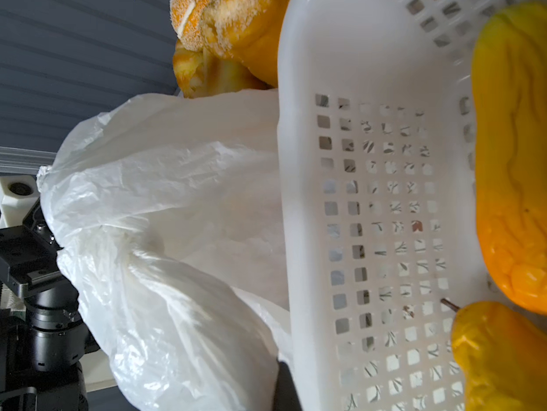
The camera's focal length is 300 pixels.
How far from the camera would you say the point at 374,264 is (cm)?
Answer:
15.1 cm
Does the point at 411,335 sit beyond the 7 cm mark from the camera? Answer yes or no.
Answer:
Yes
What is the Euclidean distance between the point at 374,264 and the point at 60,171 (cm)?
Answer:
15.6 cm
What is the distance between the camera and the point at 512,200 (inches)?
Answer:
4.8 in
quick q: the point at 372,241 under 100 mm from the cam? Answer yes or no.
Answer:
No
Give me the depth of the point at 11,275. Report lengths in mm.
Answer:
241 mm
